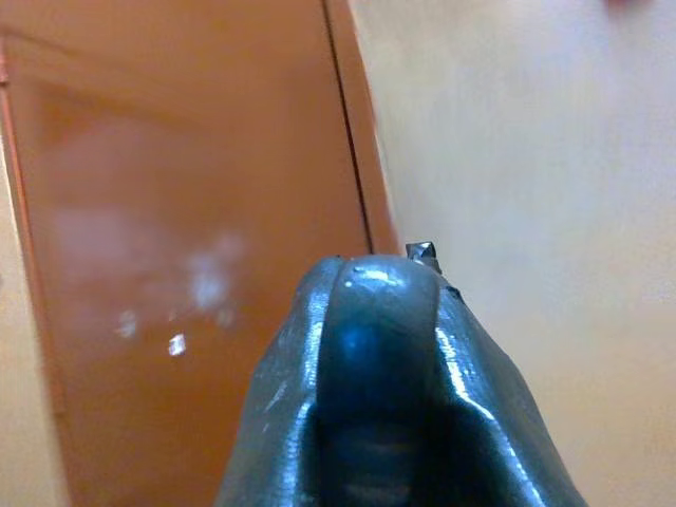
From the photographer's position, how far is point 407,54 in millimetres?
633

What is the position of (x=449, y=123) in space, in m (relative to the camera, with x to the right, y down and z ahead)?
(0.143, -0.164, 0.578)

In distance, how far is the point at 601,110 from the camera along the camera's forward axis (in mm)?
476

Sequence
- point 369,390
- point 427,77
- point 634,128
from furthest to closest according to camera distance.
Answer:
point 427,77 > point 634,128 > point 369,390

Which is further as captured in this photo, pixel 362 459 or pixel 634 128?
pixel 634 128

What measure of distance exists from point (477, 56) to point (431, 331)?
1.916 ft

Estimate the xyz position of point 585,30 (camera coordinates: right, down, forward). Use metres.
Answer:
(0.275, -0.244, 0.492)

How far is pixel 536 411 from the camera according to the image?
0.208ft

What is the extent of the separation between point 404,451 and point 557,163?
518mm

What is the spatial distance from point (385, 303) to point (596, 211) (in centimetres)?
50.2

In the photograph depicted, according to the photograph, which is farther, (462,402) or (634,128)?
(634,128)

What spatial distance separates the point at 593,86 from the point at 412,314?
1.746 feet

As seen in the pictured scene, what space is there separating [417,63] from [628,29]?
0.253 meters

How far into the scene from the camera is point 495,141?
1.768 feet

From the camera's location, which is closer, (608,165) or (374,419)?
(374,419)

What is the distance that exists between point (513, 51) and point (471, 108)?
0.081 metres

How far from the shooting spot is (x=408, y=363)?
0.057 meters

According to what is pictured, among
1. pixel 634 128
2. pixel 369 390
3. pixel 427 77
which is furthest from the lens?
pixel 427 77

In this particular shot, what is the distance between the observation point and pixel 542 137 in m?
0.509

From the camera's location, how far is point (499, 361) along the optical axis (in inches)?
2.57

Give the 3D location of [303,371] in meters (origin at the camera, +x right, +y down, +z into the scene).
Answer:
(-0.005, 0.018, 0.061)

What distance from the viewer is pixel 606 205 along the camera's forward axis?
473mm

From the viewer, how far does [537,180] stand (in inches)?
20.12
